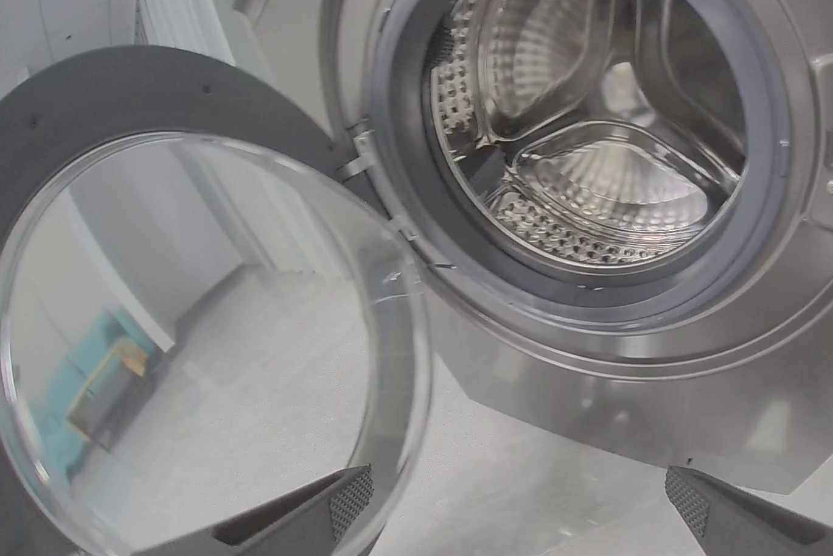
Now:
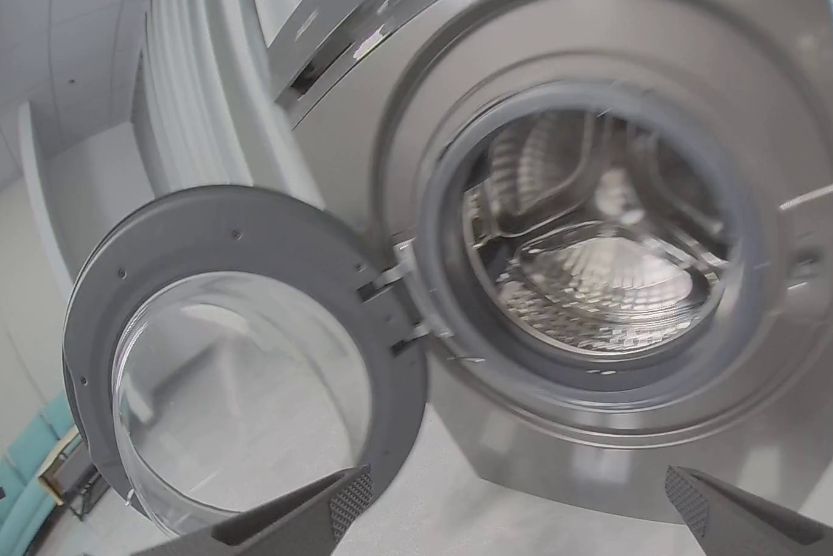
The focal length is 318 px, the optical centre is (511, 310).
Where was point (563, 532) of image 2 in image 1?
[550, 463]
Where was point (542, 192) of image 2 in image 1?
[541, 89]
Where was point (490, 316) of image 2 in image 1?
[465, 217]
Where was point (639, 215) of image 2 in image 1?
[650, 118]
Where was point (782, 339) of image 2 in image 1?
[813, 254]
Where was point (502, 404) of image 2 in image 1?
[476, 317]
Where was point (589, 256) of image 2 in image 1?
[592, 165]
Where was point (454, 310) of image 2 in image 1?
[420, 209]
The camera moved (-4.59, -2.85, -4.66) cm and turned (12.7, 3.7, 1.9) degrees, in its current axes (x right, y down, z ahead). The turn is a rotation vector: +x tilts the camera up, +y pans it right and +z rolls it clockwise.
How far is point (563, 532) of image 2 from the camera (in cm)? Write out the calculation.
Same point in image 1: (550, 463)
Lens distortion: too large to triangulate
Depth by eye ≈ 49.2 cm
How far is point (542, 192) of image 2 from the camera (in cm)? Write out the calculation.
Same point in image 1: (541, 89)
Lens distortion: too large to triangulate
Depth by eye ≈ 54.7 cm
